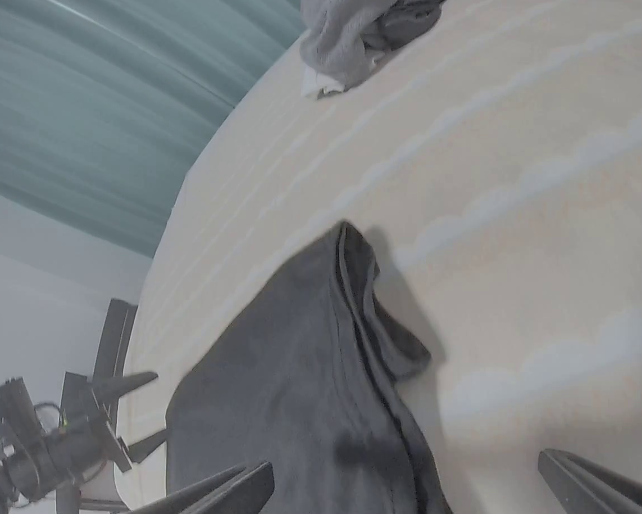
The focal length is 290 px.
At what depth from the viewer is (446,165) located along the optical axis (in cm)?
14.8

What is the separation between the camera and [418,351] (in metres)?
0.108

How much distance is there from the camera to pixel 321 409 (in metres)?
0.126

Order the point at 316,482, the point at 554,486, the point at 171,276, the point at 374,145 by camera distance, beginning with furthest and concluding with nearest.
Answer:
the point at 171,276 → the point at 374,145 → the point at 316,482 → the point at 554,486

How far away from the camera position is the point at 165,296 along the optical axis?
627mm

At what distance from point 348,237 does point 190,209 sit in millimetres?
771

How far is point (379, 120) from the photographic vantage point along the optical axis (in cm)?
22.5

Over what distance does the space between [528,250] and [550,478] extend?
0.272 ft

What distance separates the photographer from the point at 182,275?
1.796 feet

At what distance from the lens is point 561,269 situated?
3.19 inches

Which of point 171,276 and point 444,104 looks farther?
point 171,276

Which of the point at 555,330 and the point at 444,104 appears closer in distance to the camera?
the point at 555,330

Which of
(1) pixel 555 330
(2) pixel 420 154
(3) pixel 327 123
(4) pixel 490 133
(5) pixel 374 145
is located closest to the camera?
(1) pixel 555 330

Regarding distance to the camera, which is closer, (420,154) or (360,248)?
(360,248)

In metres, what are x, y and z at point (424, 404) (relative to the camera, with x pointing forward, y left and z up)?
(0.099, -0.039, -0.057)

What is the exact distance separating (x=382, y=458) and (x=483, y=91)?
20.5 cm

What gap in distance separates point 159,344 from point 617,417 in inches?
25.04

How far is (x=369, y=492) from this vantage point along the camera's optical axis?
0.091m

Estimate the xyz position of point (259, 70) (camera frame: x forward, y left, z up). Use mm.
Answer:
(1401, 339, 929)

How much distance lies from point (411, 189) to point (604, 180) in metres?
0.099

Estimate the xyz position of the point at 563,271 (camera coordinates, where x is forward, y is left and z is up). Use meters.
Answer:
(0.081, -0.085, -0.001)

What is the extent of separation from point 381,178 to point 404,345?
0.116 meters

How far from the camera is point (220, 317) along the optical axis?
1.011 ft
